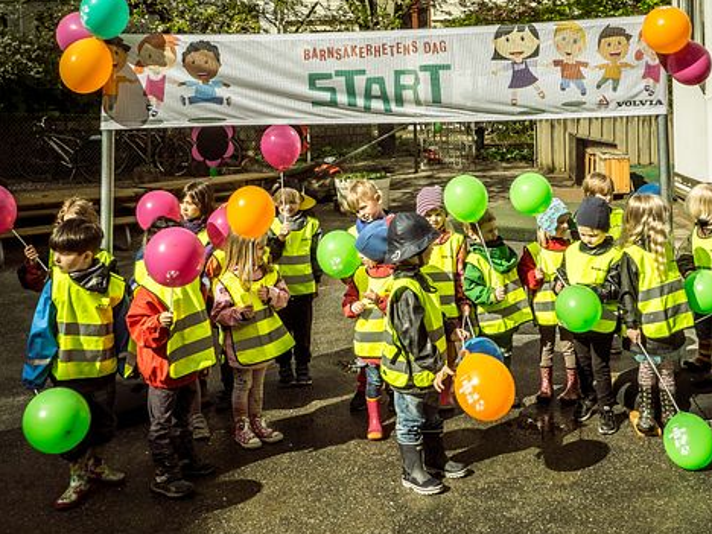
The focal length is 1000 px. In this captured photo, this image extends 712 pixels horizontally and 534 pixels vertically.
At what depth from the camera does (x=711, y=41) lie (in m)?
12.2

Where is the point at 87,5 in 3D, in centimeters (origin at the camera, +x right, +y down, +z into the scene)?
(-194, -190, 741)

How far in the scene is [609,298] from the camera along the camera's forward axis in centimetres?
583

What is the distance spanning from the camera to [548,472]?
18.2 ft

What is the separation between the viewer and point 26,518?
211 inches

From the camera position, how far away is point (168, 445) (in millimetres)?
5448

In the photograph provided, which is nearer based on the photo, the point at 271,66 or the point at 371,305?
the point at 371,305

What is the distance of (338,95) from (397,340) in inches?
139

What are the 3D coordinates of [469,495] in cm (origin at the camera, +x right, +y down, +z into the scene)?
(60, 121, 528)

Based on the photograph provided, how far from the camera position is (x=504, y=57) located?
7.91 meters

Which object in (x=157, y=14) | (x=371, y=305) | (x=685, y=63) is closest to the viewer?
(x=371, y=305)

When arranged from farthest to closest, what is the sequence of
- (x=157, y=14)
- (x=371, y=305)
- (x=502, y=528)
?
(x=157, y=14) → (x=371, y=305) → (x=502, y=528)

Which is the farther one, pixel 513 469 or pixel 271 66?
pixel 271 66

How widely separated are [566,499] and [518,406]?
66.4 inches

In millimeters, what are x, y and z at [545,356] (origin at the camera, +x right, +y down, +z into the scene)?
(1285, 609, 6743)

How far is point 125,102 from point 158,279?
3805mm

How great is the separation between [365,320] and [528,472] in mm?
1314

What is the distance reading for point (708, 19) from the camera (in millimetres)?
12173

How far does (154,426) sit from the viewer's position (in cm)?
543

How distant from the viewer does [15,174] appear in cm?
2181

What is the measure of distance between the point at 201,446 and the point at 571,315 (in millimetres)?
2442

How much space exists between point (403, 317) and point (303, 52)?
3766 millimetres

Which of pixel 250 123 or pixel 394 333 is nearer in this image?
pixel 394 333
